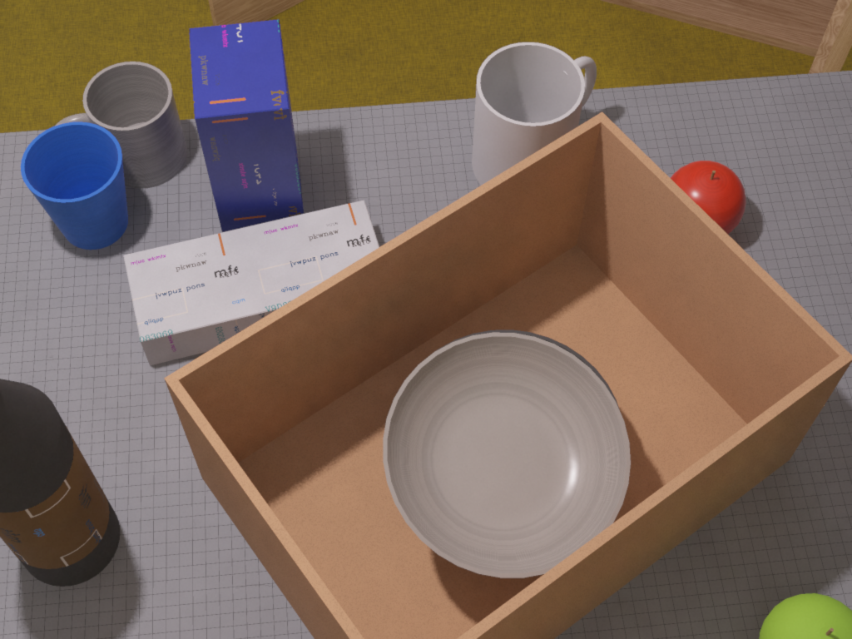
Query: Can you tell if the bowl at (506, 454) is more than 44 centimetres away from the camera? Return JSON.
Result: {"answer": true}
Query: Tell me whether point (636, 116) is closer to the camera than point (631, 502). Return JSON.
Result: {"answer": false}
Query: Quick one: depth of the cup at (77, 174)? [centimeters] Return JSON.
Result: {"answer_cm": 108.6}
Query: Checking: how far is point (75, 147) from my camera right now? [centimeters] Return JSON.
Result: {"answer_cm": 106.3}
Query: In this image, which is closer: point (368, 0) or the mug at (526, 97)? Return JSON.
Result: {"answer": "mug at (526, 97)"}
